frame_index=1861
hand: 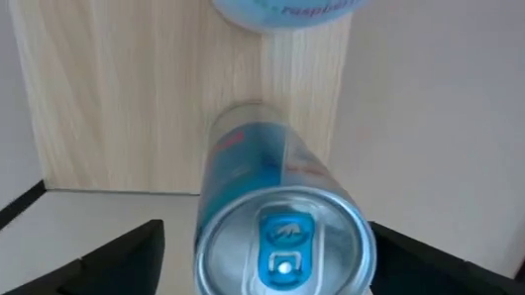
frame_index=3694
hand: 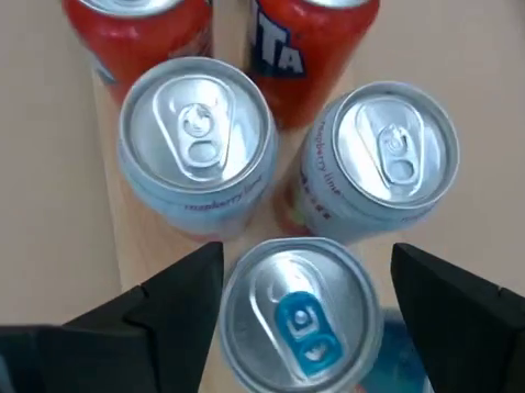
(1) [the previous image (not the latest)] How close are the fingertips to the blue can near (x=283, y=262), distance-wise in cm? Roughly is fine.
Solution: My estimate: 2 cm.
